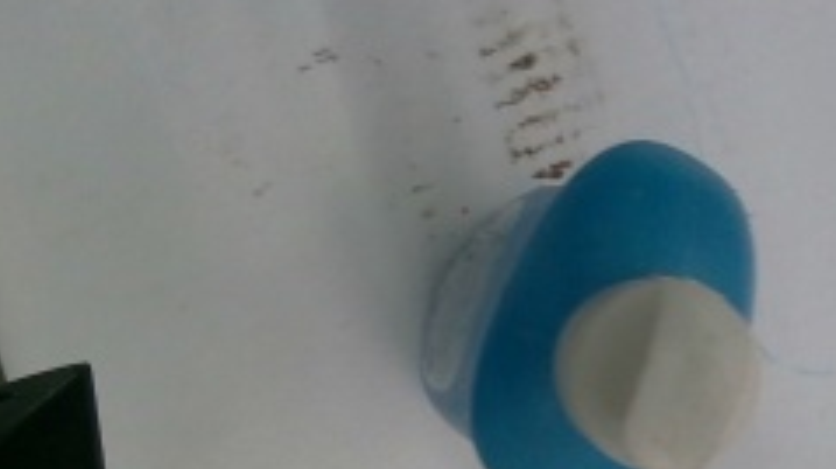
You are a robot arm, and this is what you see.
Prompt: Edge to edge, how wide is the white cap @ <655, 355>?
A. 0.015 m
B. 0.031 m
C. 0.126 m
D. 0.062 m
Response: B

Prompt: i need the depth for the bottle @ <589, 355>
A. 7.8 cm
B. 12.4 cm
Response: B

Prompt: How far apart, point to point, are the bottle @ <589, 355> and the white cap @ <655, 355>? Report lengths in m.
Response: 0.011 m

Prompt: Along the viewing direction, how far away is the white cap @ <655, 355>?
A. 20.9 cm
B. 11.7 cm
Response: B

